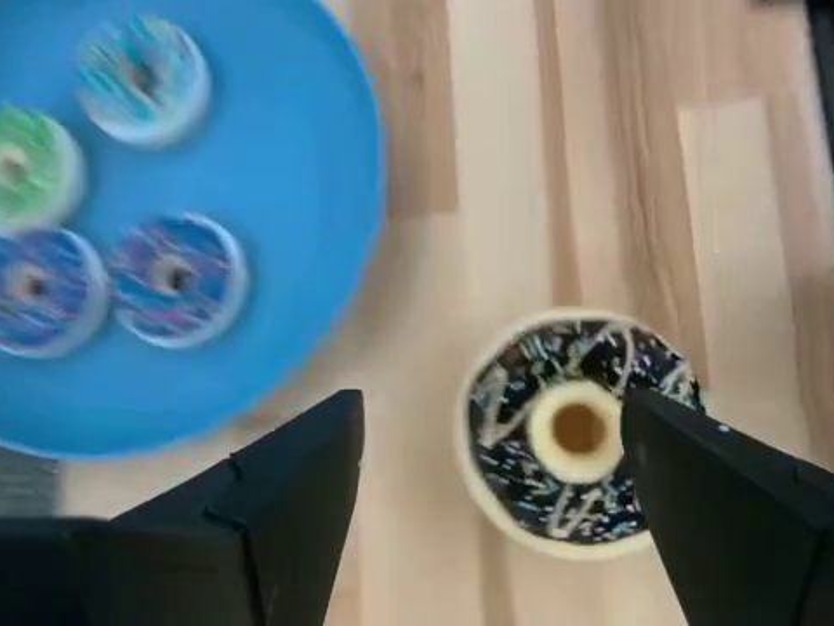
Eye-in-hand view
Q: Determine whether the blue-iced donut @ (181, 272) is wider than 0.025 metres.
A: yes
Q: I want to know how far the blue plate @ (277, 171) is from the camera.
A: 0.191 metres
